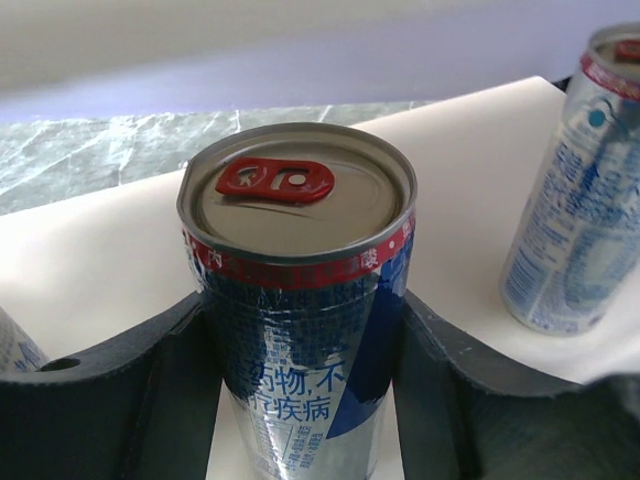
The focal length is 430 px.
the spot at <142, 450> depth estimate: 3.0 inches
closest between the spot at <213, 403> and the spot at <551, 206>: The spot at <213, 403>
proximity winner the spot at <432, 261> vs the spot at <546, 199>: The spot at <546, 199>
which farther the spot at <553, 344> vs the spot at <76, 389>: The spot at <553, 344>
the spot at <432, 261> distance from the spot at <142, 450>: 7.9 inches
the spot at <213, 403> distance from the spot at <546, 199>: 5.9 inches
